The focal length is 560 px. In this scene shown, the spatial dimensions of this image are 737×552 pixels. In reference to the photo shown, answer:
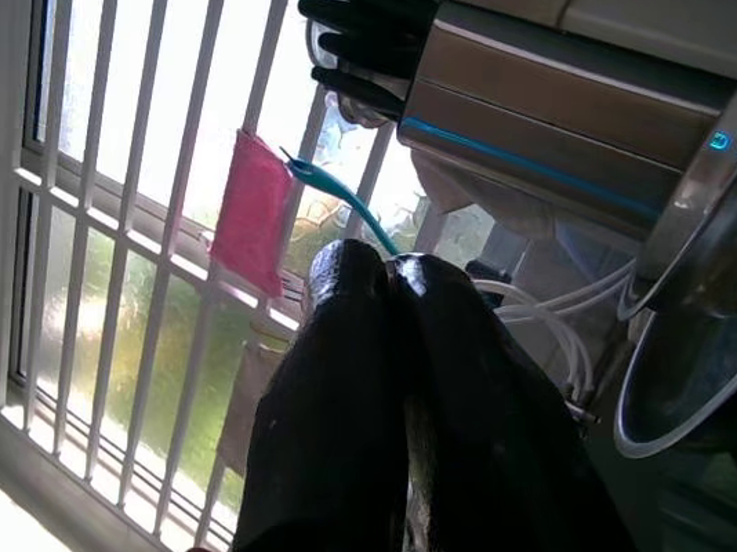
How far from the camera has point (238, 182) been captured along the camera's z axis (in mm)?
792

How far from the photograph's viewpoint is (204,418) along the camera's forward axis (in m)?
1.000

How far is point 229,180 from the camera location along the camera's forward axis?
79.7 cm

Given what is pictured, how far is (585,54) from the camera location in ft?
1.114

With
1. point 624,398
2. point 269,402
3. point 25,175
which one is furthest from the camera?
point 25,175

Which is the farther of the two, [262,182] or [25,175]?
[25,175]

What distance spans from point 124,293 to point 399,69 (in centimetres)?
76.5

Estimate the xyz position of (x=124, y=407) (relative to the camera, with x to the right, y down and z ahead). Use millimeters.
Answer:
(-496, 268, 1085)

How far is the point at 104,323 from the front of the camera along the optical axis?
40.26 inches

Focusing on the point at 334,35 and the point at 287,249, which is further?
the point at 287,249

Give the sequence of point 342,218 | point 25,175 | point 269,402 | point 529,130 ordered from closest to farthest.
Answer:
point 269,402 < point 529,130 < point 342,218 < point 25,175

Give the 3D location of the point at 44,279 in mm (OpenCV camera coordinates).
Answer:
(-650, 7, 1062)

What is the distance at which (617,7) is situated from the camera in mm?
417

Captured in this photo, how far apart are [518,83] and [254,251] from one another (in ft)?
1.759

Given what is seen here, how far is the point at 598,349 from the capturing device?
60.0 centimetres

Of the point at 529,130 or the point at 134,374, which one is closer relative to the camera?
the point at 529,130

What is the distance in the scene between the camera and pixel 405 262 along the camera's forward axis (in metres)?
0.092

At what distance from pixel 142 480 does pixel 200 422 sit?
0.250 metres

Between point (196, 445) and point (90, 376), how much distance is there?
28.0 centimetres

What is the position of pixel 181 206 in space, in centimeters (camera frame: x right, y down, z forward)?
(-30.5, -11.4, 87.3)

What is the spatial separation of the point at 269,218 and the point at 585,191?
0.516m

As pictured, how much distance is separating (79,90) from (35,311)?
47.1cm

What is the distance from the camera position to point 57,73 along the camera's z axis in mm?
907
